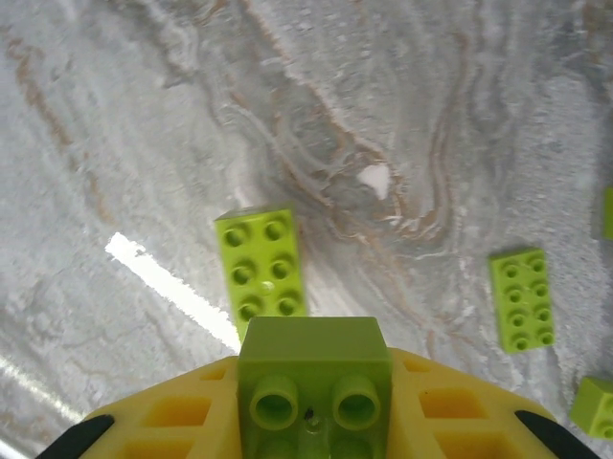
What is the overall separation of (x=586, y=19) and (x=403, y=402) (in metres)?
0.252

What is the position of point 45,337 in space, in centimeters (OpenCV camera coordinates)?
(-17.1, 7.0, 24.1)

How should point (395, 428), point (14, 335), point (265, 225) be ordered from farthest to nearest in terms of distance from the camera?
point (14, 335) > point (265, 225) > point (395, 428)

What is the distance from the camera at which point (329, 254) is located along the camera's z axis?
23.3 cm

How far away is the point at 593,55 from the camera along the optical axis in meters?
0.214

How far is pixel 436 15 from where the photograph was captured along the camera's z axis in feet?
0.688

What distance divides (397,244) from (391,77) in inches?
3.89

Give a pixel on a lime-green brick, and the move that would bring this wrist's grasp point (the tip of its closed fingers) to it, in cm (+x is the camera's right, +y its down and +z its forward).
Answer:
[311, 349], offset (0.0, -1.0, -1.5)

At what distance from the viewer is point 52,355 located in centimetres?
24.3

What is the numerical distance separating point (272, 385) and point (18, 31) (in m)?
0.251

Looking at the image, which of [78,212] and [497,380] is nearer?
[78,212]

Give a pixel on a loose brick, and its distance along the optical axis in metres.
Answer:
(261,263), 0.153 metres

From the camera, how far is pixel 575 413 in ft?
0.818

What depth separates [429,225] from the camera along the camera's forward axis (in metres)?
0.230

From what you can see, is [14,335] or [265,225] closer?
[265,225]

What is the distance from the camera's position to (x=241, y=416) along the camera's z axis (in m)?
0.074

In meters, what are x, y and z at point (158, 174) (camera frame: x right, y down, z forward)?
(-0.089, -0.033, 0.224)

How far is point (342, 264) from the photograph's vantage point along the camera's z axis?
0.769 feet

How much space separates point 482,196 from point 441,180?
28mm
